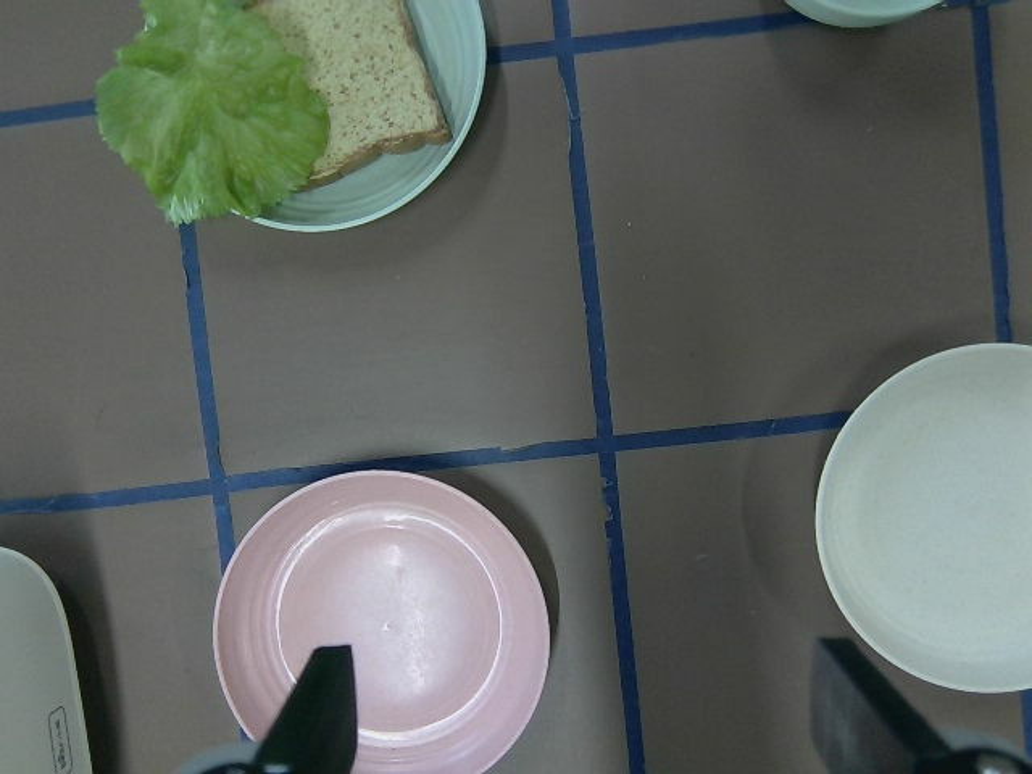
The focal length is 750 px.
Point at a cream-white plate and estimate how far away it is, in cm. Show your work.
Pixel: (936, 516)
Edges: (923, 360), (923, 679)
Size in the image = 679 - 360 = 319 px
True size ≈ 18.8 cm
Depth = focal length × true size / size in the image = 750 × 18.8 / 319 = 44.2 cm
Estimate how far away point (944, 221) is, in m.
0.449
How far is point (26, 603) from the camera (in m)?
0.450
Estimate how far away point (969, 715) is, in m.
0.459
